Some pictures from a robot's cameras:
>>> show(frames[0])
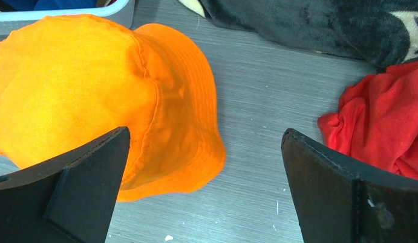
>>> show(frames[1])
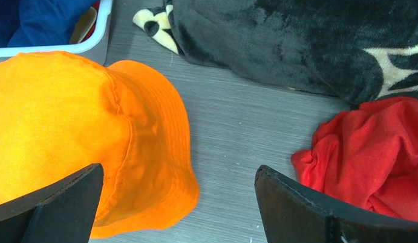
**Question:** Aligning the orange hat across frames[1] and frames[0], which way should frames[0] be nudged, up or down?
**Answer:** down

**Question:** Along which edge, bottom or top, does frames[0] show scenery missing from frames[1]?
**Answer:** bottom

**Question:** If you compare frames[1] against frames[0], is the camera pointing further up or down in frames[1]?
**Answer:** up

